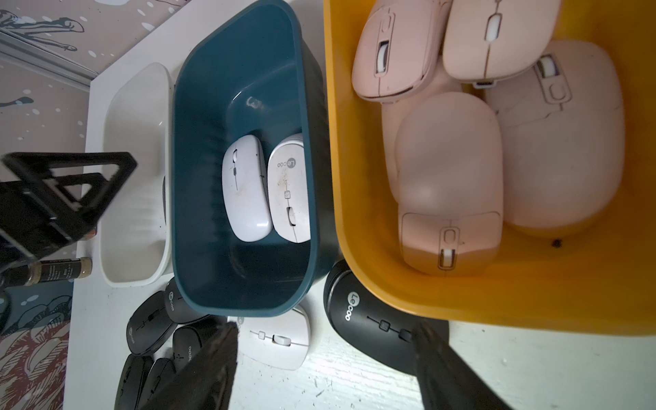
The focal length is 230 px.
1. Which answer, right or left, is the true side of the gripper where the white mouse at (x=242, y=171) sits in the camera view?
left
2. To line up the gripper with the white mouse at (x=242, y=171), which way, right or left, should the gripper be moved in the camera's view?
left
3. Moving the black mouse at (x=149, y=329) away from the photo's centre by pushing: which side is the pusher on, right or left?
right
